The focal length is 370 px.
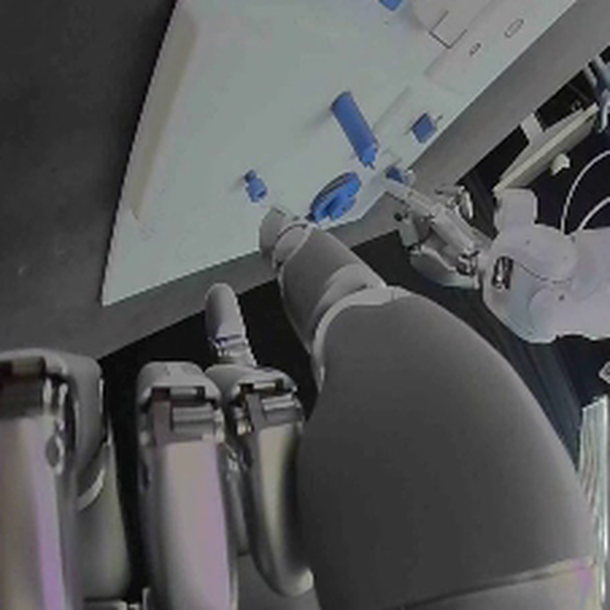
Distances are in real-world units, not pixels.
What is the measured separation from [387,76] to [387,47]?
0.032m

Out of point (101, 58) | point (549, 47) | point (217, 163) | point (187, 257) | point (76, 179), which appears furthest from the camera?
point (549, 47)

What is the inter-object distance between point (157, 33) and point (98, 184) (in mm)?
82

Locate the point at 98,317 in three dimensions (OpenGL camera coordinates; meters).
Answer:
(-0.188, -0.007, -0.303)

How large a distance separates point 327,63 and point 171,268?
7.58 inches

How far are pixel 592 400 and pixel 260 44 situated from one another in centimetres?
324.2

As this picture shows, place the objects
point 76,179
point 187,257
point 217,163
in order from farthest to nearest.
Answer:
point 187,257, point 217,163, point 76,179

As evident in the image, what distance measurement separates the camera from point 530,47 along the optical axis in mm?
344

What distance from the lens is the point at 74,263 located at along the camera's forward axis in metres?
0.223

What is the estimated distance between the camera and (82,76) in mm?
128

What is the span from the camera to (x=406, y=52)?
23.7 cm

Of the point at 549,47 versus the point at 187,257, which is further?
the point at 549,47

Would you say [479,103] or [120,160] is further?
[479,103]

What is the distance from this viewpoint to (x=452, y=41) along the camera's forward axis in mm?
213

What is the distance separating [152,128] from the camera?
160 mm

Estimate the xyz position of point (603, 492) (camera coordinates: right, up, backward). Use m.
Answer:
(1.903, -0.949, -1.713)

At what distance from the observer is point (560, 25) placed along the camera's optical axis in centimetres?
32.6

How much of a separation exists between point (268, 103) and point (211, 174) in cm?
4.8

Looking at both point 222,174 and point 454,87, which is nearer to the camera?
point 222,174

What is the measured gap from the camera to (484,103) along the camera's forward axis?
43.3 centimetres

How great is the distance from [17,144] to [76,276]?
0.399 ft

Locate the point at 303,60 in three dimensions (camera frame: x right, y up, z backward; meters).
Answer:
(-0.002, 0.106, -0.182)

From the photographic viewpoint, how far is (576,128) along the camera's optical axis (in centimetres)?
128.2
